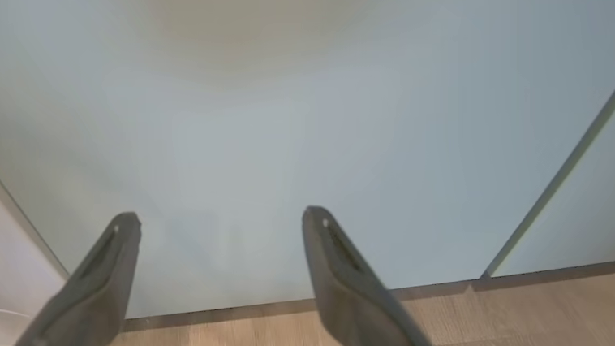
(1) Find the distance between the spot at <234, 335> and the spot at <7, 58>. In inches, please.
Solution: 16.6in
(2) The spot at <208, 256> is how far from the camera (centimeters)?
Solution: 34.4cm
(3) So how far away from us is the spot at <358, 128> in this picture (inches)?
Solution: 10.5in
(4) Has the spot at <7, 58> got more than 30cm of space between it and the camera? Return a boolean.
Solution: False
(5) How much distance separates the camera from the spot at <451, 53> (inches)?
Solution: 9.5in
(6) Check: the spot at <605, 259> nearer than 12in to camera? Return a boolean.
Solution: False
